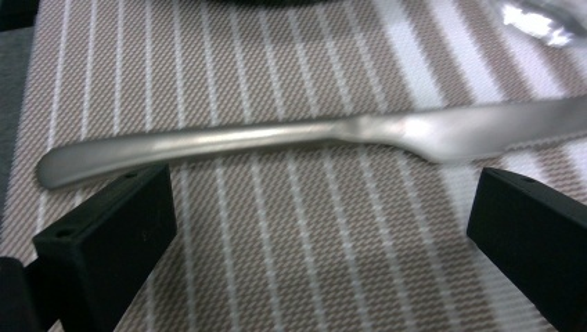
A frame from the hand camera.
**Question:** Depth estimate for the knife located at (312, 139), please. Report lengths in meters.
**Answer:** 0.104 m

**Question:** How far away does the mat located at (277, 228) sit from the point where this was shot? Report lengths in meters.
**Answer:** 0.099 m

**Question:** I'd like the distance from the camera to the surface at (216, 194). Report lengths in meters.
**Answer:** 0.103 m

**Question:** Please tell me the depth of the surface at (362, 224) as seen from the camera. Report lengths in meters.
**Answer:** 0.098 m

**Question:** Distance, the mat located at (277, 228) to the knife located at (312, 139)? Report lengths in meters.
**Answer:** 0.033 m

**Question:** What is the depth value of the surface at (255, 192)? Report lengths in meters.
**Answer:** 0.103 m

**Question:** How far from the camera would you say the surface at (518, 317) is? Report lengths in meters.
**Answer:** 0.087 m

